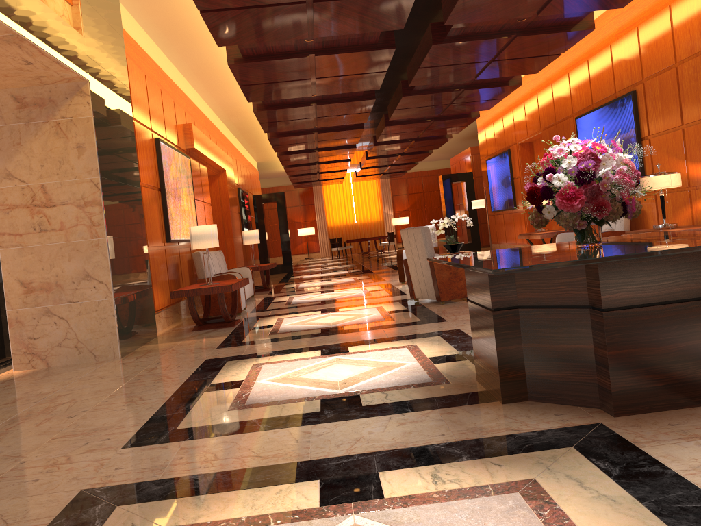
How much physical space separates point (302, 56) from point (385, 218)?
22732 millimetres

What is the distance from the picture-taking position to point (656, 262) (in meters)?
2.77

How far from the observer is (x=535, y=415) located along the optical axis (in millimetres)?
2913

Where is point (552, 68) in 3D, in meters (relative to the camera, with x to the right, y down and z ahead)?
(3.90, -3.30, 11.74)

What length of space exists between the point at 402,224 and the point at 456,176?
11632mm

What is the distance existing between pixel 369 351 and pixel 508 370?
6.28ft

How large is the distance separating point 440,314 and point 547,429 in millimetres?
3798

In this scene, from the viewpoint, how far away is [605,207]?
3206 millimetres

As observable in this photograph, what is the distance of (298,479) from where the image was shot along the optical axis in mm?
2451

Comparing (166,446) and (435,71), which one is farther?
(435,71)

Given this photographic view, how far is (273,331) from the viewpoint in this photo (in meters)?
6.62

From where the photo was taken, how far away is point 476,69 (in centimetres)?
937

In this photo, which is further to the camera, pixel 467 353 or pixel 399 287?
pixel 399 287

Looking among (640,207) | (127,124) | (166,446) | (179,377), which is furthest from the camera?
(127,124)

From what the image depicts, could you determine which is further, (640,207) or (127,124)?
(127,124)

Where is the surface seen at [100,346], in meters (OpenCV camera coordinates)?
(-2.45, 1.05, 5.94)

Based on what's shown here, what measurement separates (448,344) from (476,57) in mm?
5223

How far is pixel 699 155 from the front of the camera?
24.7ft

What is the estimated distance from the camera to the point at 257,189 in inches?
873

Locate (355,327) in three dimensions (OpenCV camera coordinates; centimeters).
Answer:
(5, 92, 631)

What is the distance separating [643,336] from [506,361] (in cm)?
68

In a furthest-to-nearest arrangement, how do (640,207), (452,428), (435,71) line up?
(435,71), (640,207), (452,428)

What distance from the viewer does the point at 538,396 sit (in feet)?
10.2
